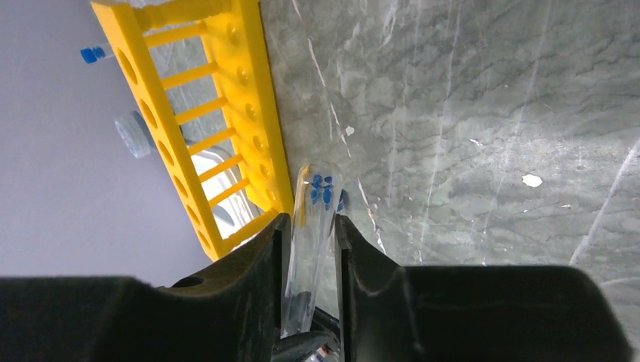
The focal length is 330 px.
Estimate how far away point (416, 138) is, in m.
0.184
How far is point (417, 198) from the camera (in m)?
0.207
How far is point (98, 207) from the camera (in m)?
0.581
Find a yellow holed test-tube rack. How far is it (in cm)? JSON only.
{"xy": [220, 20], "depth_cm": 24.0}
